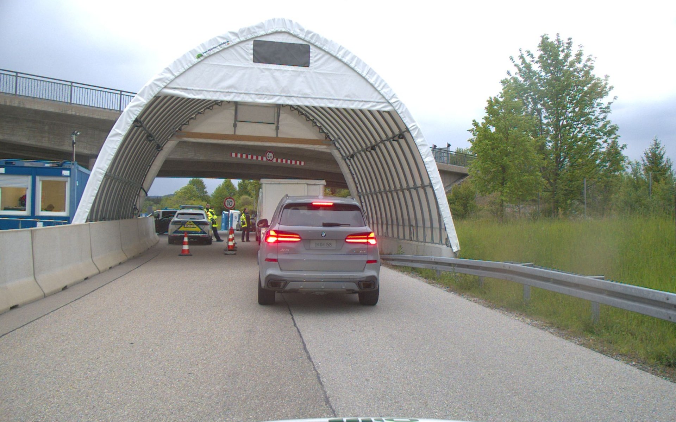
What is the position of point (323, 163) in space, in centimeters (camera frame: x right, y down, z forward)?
(-152, -312, 4234)

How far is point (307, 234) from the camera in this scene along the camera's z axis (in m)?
8.48

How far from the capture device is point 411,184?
19.7 metres

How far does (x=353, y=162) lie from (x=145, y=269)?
1313cm

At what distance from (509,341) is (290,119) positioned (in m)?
20.4

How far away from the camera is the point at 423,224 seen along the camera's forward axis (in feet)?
64.0

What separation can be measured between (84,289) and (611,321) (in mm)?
9106

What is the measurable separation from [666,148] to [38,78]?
56.0m

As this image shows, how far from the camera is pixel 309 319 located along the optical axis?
322 inches

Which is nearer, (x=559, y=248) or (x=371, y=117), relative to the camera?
(x=559, y=248)

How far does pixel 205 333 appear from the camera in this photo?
7035 mm

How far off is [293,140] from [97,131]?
1318 cm

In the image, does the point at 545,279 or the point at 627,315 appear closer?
the point at 627,315

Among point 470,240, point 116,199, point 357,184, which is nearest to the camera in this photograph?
point 470,240

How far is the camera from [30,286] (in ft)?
31.1

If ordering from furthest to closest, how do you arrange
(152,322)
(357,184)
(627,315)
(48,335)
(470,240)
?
(357,184) → (470,240) → (627,315) → (152,322) → (48,335)

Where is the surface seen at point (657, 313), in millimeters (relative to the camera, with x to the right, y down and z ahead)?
(3523, 1129, 6374)

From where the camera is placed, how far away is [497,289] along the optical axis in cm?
1223

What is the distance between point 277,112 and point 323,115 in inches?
107

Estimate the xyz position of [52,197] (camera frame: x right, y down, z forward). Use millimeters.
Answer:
(-12050, -400, 23544)

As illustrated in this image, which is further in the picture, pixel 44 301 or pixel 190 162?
pixel 190 162

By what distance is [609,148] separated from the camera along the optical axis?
31.5 m

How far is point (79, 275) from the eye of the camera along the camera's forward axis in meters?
11.8
